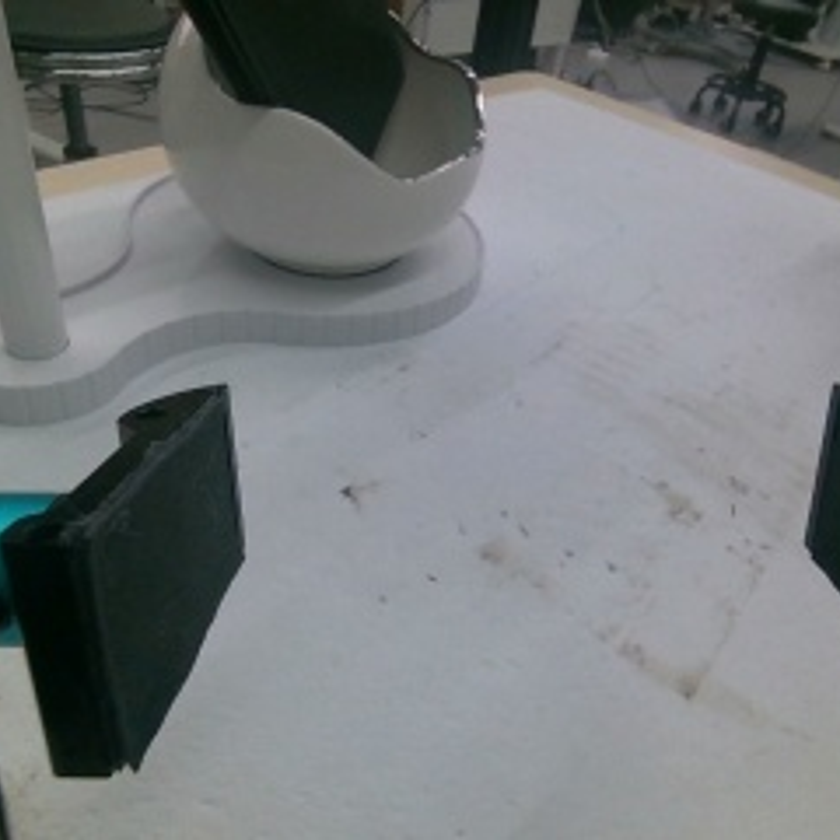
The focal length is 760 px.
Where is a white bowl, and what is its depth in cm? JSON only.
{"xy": [327, 208], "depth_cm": 28.6}
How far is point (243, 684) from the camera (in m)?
0.193
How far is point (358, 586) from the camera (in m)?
0.222
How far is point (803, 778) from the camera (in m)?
0.198
